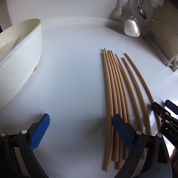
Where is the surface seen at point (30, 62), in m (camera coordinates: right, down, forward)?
(-0.095, -0.045, 0.110)

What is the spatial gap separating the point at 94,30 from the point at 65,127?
12.43 inches

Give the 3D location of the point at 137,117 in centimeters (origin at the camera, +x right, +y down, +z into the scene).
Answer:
(8.9, 5.0, 12.7)

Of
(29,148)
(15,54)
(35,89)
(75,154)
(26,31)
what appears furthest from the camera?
(26,31)

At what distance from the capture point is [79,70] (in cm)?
15.8

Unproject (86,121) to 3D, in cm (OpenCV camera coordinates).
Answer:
(-0.4, 4.8, 11.6)

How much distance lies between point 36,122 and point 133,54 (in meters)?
0.295

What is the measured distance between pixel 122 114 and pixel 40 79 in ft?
0.518

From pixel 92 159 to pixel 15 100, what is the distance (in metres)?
0.164

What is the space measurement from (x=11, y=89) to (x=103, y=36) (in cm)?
28.6

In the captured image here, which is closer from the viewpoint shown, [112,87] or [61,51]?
[112,87]

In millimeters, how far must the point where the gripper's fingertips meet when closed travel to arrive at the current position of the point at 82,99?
22

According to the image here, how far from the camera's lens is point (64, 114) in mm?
116

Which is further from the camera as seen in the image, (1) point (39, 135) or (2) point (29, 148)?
(1) point (39, 135)

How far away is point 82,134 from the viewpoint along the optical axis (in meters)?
0.107

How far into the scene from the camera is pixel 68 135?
0.103m

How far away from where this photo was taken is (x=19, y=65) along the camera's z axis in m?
0.084

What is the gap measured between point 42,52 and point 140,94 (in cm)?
24.3

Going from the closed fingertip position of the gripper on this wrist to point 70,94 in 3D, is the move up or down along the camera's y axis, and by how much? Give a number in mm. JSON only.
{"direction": "up", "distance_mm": 29}

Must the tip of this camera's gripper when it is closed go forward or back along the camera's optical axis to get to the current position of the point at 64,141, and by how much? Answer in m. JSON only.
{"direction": "back", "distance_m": 0.031}

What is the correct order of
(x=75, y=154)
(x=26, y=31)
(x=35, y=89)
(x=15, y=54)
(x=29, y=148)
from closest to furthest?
(x=29, y=148) → (x=15, y=54) → (x=75, y=154) → (x=35, y=89) → (x=26, y=31)

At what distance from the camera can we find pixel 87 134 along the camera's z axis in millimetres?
107

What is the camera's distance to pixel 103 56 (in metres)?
0.187

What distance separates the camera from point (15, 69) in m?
0.080

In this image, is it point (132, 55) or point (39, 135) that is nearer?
point (39, 135)

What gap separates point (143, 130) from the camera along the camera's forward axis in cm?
11.7

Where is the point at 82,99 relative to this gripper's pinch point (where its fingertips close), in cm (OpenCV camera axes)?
(0.2, -2.2, 0.2)
